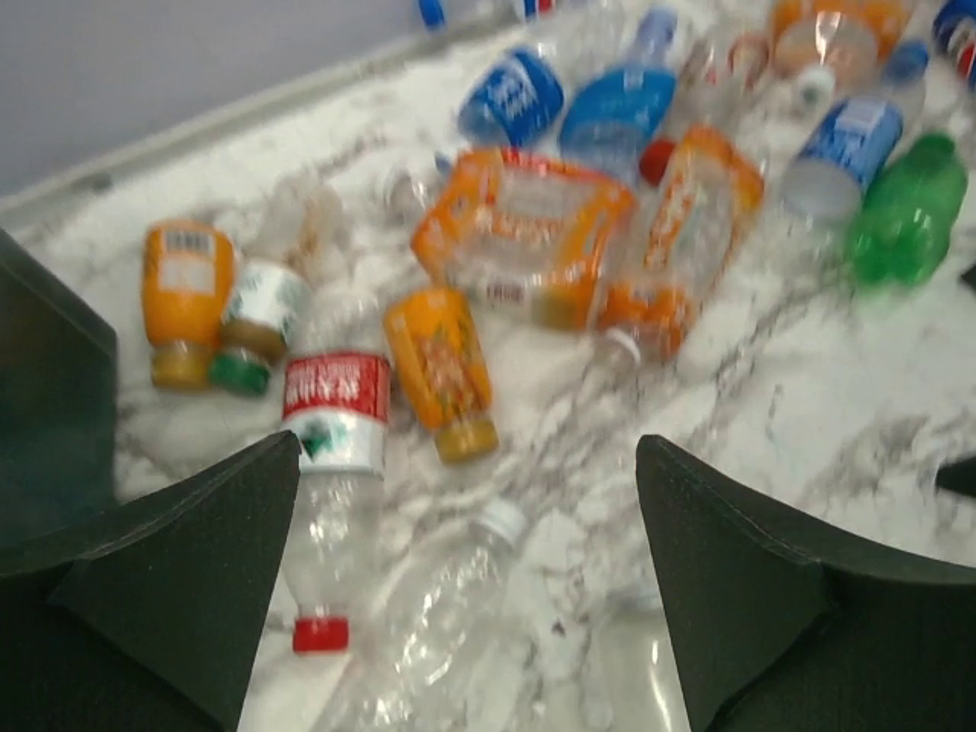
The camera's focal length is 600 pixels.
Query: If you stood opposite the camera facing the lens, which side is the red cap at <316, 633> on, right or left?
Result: Right
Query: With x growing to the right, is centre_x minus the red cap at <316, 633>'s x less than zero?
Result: No
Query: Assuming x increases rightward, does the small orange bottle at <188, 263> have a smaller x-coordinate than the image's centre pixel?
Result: Yes
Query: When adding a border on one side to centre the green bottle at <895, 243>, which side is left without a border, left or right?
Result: Left
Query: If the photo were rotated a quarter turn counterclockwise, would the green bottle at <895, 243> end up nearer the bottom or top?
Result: Top
